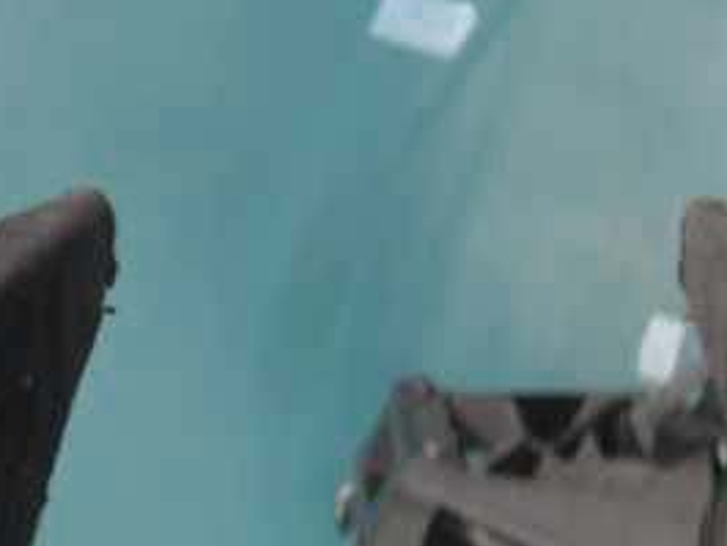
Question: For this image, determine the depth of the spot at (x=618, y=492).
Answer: About 40.4 centimeters.

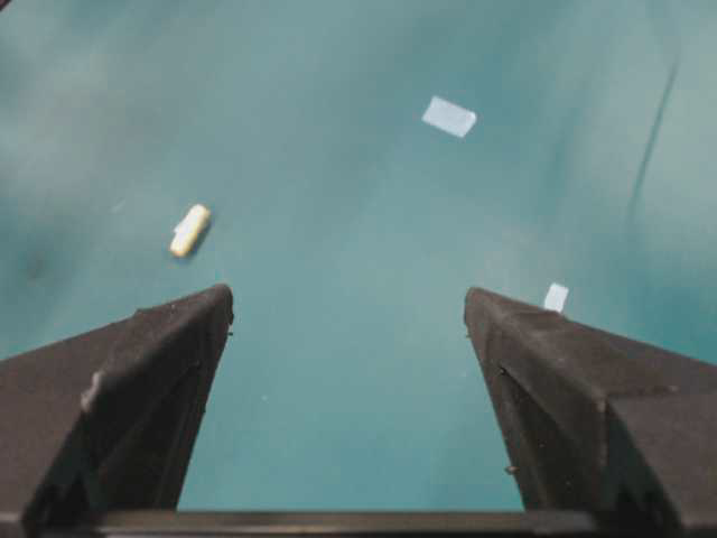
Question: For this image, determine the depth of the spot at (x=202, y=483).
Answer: About 31.4 centimeters.

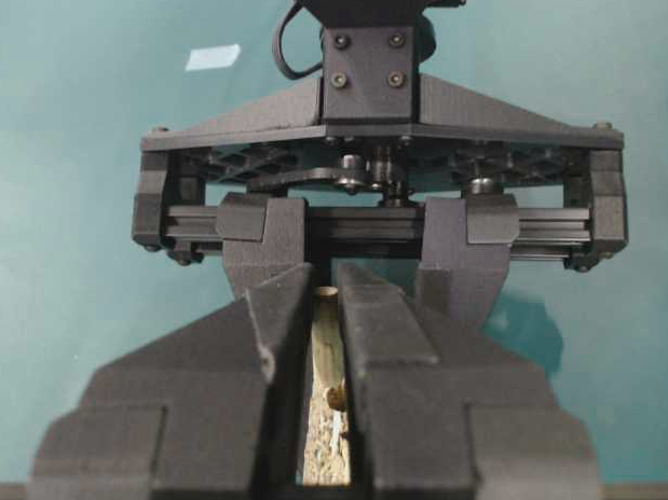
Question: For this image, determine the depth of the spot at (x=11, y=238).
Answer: About 31.1 centimeters.

